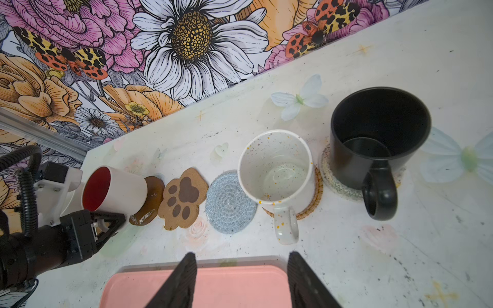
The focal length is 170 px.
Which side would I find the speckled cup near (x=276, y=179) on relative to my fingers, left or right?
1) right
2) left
1) right

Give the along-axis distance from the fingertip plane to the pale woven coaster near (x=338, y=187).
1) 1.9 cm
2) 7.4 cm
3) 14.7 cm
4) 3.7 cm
3) 14.7 cm

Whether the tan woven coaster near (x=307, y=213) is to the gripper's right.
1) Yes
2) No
1) Yes

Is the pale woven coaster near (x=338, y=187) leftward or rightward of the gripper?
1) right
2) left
1) right

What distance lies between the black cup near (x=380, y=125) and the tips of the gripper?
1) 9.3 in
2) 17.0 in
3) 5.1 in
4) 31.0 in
1) 9.3 in

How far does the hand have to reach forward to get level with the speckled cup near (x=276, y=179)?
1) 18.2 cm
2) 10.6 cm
1) 18.2 cm

